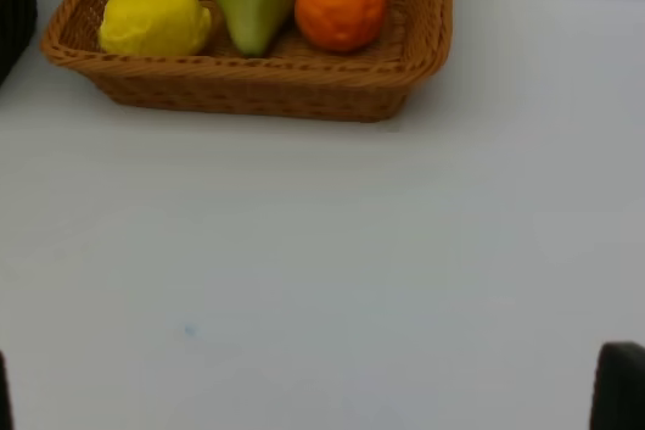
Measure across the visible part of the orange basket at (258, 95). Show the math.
Actual size ≈ 29.9 cm
Edge pixels: (52, 18), (452, 27)
Size in pixels = √((452 - 52)² + (27 - 18)²) = 400 px
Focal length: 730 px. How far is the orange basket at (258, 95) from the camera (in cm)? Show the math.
Depth = focal length × actual size / size in pixels = 730 × 29.9 / 400 = 54.6 cm
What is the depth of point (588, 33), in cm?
61.6
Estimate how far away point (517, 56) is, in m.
0.60
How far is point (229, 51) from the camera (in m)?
0.61
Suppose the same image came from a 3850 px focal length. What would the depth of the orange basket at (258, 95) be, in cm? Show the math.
Depth = focal length × actual size / size in pixels = 3850 × 29.9 / 400 = 287.8 cm
